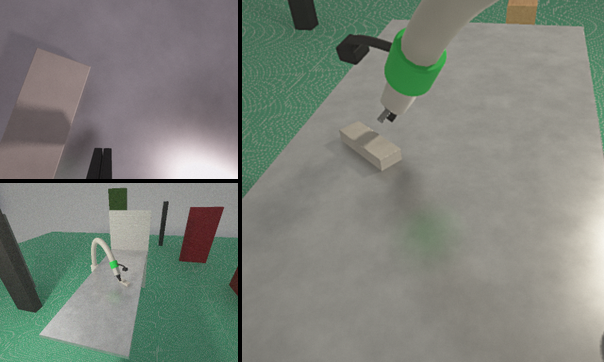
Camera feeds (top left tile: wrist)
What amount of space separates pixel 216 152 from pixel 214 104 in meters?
0.053

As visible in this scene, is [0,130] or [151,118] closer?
[0,130]

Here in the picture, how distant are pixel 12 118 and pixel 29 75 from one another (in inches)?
1.26

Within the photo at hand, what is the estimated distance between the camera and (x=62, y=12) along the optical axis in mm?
148

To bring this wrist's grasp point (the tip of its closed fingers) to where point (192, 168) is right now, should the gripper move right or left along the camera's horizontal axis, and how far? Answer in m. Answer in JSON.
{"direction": "right", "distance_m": 0.089}

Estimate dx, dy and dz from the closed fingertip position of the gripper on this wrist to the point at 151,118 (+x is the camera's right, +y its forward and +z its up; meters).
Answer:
(0.043, 0.057, 0.016)

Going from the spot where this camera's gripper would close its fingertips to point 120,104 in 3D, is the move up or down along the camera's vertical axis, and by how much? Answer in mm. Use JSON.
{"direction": "up", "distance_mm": 31}

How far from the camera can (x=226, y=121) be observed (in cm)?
18.5

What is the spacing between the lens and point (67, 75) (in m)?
0.124

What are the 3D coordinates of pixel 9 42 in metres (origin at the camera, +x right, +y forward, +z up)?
(-0.094, 0.136, 0.040)

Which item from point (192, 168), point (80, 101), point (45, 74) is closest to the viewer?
point (45, 74)

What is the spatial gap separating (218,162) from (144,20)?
6.98 inches

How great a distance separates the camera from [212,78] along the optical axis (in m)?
0.184

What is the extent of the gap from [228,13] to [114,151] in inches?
8.27

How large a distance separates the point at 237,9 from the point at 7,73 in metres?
0.266

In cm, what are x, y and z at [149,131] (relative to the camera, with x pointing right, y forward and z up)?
(3.1, 16.2, -4.3)

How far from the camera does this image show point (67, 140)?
14.3 centimetres

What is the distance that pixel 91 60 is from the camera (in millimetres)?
152

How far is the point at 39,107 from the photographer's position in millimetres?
118

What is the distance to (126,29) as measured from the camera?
16.2cm

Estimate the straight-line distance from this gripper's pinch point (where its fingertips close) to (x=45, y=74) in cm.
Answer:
7.5

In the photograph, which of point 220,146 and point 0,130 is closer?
point 0,130

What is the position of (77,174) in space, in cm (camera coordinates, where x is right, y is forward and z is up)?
(-3.7, 14.3, -7.6)

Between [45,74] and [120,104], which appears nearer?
[45,74]

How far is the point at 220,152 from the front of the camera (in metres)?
0.181

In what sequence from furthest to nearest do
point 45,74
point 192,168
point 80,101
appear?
point 192,168, point 80,101, point 45,74
